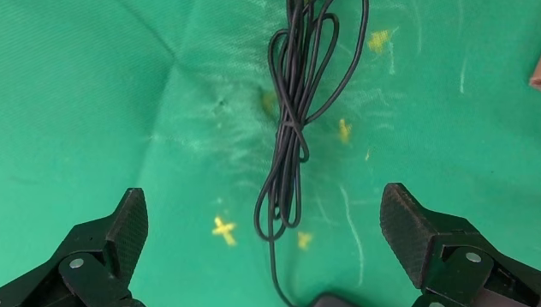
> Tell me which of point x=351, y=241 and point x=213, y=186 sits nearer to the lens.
Point x=213, y=186.
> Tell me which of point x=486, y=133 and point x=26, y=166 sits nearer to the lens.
Point x=26, y=166.
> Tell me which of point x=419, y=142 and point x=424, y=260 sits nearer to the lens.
Point x=424, y=260.
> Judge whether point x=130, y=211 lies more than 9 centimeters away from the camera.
Yes.
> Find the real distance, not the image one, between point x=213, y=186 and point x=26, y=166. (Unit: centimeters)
10.5 centimeters.
